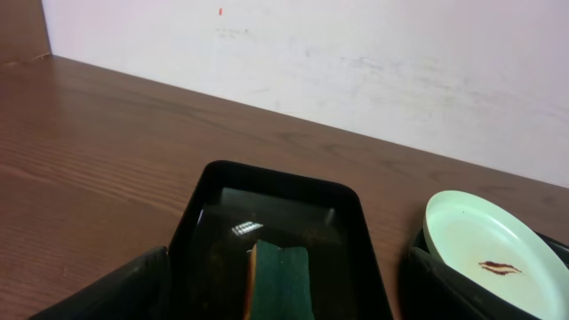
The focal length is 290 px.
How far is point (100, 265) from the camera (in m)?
0.250
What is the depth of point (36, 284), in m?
0.225
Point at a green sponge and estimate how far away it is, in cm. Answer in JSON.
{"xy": [279, 301], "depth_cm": 22.8}
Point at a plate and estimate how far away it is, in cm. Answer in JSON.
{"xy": [484, 244], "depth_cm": 36.4}
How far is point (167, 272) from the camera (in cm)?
9.5
